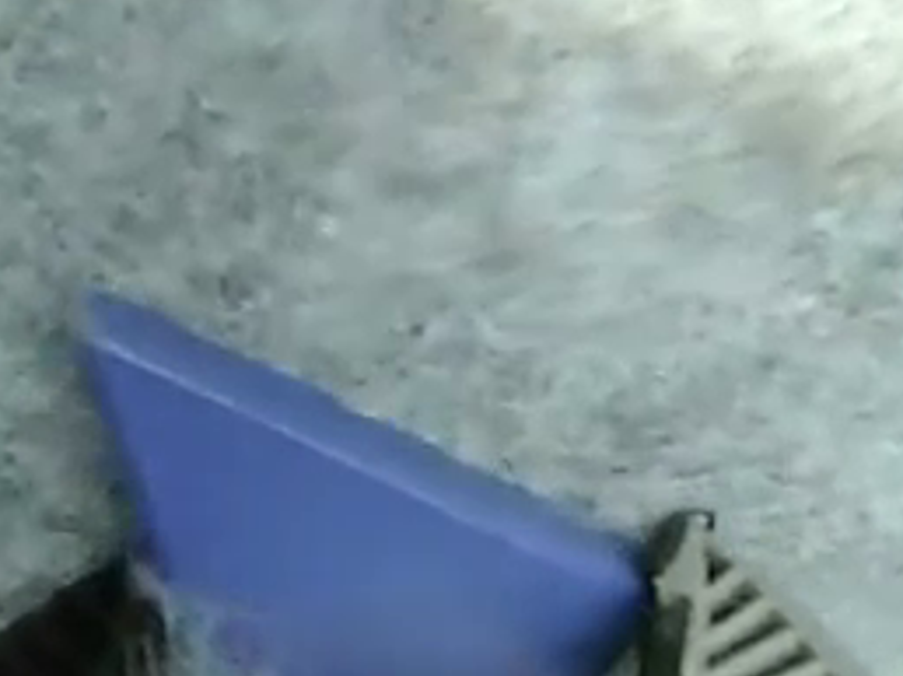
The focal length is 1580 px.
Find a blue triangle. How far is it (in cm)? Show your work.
Pixel: (428, 614)
Edge pixels: (239, 650), (584, 524)
Size in pixels = √((584 − 239)² + (650 − 524)²) = 367 px
Actual size ≈ 2.7 cm
Distance = focal length × actual size / size in pixels = 1580 × 2.7 / 367 = 11.6 cm
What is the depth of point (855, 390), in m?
0.11
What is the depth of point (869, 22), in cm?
10.1
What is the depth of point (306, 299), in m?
0.11
